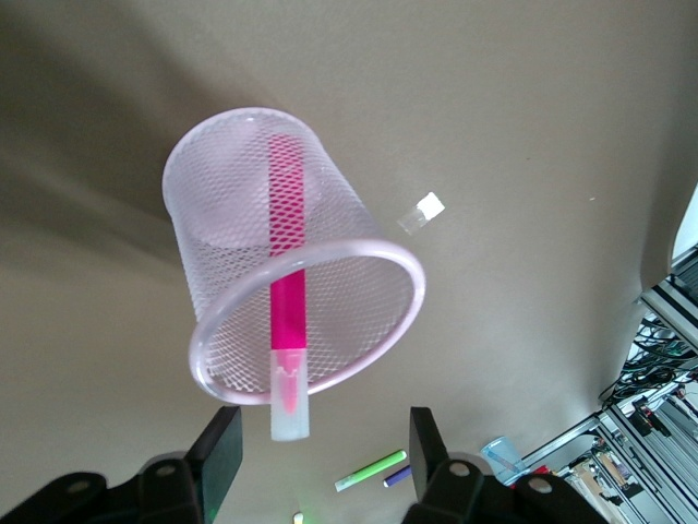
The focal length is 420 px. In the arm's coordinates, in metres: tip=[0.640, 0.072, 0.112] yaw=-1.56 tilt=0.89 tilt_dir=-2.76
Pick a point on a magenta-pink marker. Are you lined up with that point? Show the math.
Magenta-pink marker: at (287, 199)
Spot straight below the gripper: (309, 387)
Gap right in the image ~ 0.014 m (as if seen from straight overhead; perspective puts the point's pixel left of the landing spot)
Gap up in the image ~ 0.068 m
Image right, in the arm's axes = (cos(yaw), sin(yaw)) = (cos(-1.56), sin(-1.56)) = (0.011, -1.000)
Image up, in the arm's axes = (-sin(yaw), cos(yaw)) = (1.000, 0.011)
Move = gap right * image right + gap up * image up = 0.014 * (0.011, -1.000) + 0.068 * (1.000, 0.011) = (0.068, -0.013) m
New position = tip + move = (0.640, 0.072) + (0.068, -0.013) = (0.708, 0.059) m
Length of the move = sqrt(0.068**2 + (-0.013)**2) = 0.069 m
Lined up (within 0.02 m)? 0.069 >= 0.02, so no
